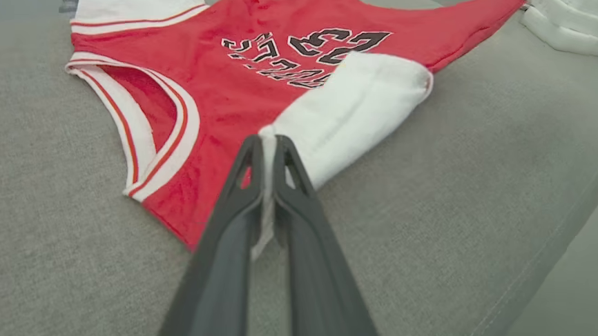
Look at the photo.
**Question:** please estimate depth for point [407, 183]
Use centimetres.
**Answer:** 30.1

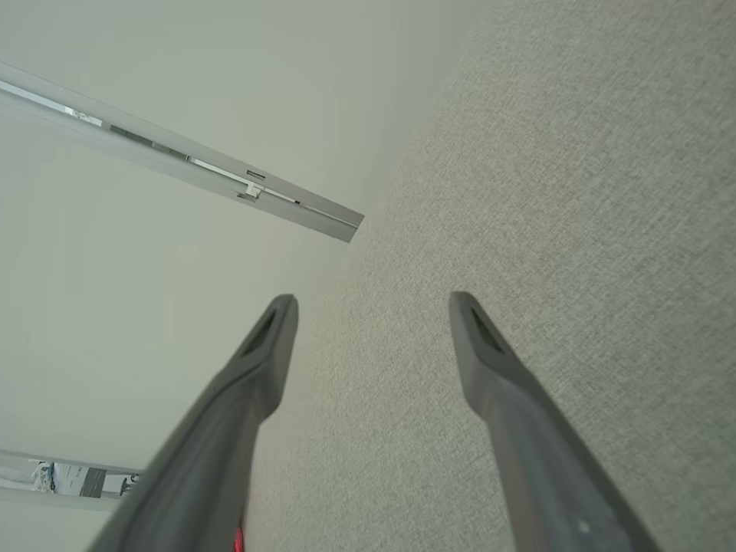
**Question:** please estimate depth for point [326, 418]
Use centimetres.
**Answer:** 34.0

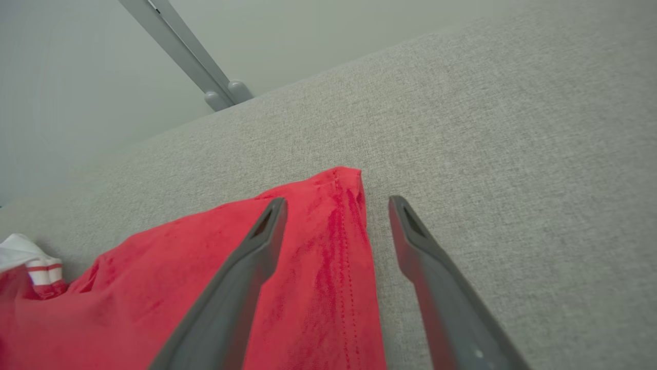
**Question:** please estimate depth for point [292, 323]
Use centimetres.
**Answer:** 11.7

